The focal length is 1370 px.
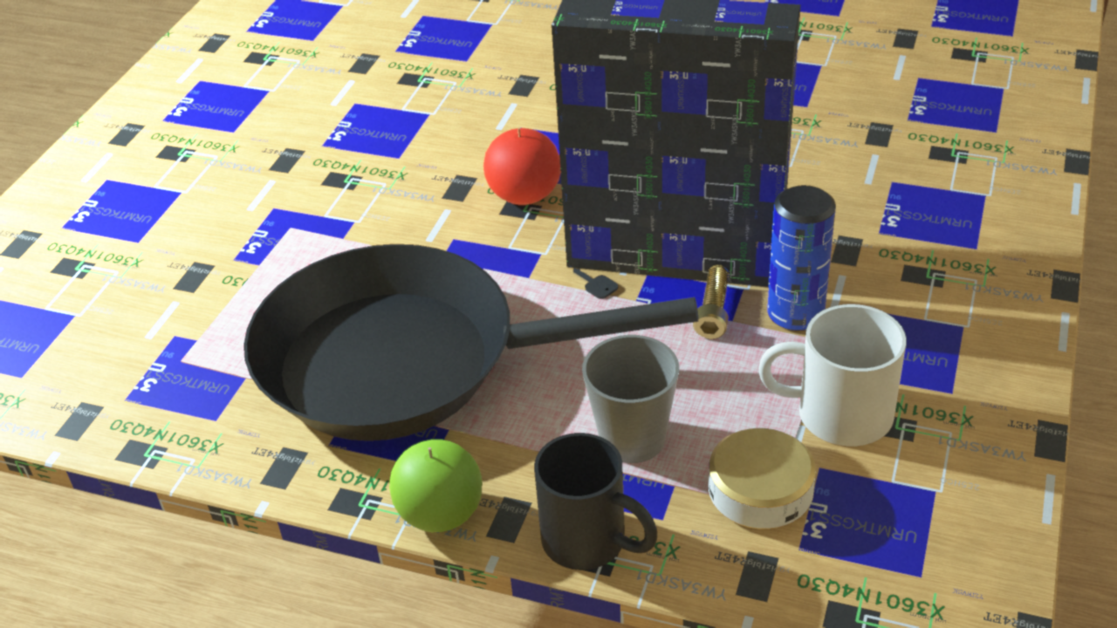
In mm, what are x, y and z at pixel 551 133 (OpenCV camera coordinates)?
(-7, -201, 1525)

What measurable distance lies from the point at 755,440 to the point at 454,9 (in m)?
0.85

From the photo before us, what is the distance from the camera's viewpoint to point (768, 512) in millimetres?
1076

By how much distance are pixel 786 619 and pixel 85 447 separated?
2.043 feet

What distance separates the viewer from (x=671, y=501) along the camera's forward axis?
1124 millimetres

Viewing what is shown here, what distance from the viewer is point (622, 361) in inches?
45.61

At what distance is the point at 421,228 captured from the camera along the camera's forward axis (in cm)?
141.1

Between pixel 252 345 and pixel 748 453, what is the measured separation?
0.45 meters

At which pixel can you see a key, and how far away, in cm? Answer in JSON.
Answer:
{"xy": [597, 284], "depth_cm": 132.3}

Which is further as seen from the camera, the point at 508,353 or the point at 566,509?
the point at 508,353

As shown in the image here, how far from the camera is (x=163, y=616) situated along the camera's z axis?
6.939ft

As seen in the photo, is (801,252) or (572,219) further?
(572,219)

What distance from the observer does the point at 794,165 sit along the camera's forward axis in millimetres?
1457

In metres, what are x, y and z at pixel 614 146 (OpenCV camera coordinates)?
(0.051, -0.152, 1.240)

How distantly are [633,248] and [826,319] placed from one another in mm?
231

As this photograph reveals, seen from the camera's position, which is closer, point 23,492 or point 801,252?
point 801,252

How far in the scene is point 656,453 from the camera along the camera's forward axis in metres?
1.16

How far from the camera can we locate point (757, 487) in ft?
3.55
